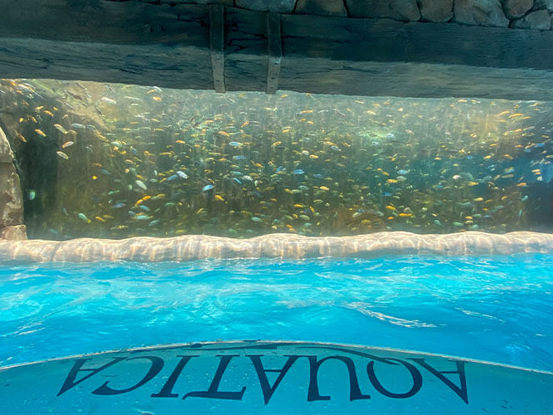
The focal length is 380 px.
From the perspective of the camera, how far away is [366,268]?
6.76m

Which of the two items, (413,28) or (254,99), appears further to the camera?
(254,99)

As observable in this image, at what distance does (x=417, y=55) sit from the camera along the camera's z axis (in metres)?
2.98

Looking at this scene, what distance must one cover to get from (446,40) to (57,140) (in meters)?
10.1

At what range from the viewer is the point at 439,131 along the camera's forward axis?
14.1 metres

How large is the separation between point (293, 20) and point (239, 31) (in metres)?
0.42

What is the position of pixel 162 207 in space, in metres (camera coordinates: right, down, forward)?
(-3.62, -0.01, 12.33)

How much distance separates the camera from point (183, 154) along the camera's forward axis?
12.7m

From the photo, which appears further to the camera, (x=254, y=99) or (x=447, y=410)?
(x=254, y=99)

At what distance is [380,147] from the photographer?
1418cm

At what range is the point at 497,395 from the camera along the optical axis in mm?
2500

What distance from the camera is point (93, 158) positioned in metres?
11.2

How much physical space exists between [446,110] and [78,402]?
14.4 m

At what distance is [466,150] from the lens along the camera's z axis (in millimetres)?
13844

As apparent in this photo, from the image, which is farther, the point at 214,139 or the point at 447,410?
the point at 214,139

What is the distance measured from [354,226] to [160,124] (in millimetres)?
7270

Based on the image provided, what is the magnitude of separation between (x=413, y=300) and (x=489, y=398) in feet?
7.34

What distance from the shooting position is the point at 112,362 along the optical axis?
3.01m

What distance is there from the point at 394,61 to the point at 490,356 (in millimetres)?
2521

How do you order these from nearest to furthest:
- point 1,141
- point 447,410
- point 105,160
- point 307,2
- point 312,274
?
point 447,410
point 307,2
point 312,274
point 1,141
point 105,160

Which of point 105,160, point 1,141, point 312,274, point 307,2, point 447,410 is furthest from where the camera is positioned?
point 105,160

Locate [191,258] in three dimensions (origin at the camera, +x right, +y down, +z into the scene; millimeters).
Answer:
(-1602, 959, 7250)

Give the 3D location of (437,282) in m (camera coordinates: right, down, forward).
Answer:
(2.39, 1.12, 5.63)
